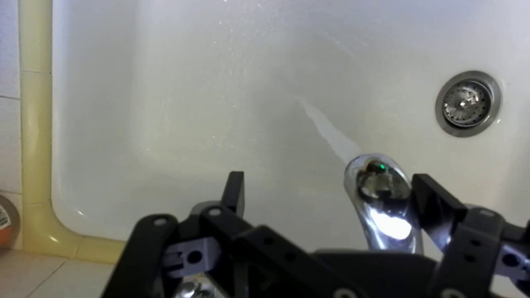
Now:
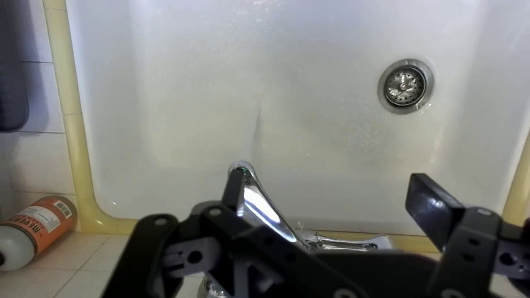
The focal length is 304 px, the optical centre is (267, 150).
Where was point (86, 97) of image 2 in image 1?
[62, 52]
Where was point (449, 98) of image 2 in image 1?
[516, 124]
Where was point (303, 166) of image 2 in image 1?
[332, 188]
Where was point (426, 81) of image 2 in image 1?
[492, 100]
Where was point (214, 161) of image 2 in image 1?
[220, 169]
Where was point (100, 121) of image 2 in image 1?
[78, 92]
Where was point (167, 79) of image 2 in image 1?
[176, 56]
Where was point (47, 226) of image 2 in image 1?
out of view
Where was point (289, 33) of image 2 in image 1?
[340, 19]
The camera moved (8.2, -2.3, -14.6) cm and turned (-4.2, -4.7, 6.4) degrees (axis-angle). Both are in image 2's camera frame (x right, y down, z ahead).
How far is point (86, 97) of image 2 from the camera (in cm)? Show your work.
In image 1: (62, 52)
Lens distortion: small
Without the rotation = (62, 52) rotated by (4.2, 4.7, -6.4) degrees = (82, 54)
Disparity in y = 54 - 97 = -43 px
Pixels from centre = 54 - 150 = -96 px
Depth = (focal length × move down - pixels from centre × move ahead) / disparity = (304 × (-2.3) - (-96) × (-14.6)) / (-43) = (-699.2 - 1401.6) / (-43) = -2100.8 / (-43) = 48.9 cm
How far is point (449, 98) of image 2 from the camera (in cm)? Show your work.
In image 1: (516, 124)
Lens distortion: small
Without the rotation = (516, 124) rotated by (4.2, 4.7, -6.4) degrees = (558, 67)
Disparity in x = 558 - 449 = 109 px
Pixels from centre = 558 - 267 = 291 px
Depth = (focal length × move right - pixels from centre × move ahead) / disparity = (304 × 8.2 - 291 × (-14.6)) / 109 = (2492.8 - (-4248.6)) / 109 = 6741.4 / 109 = 61.8 cm
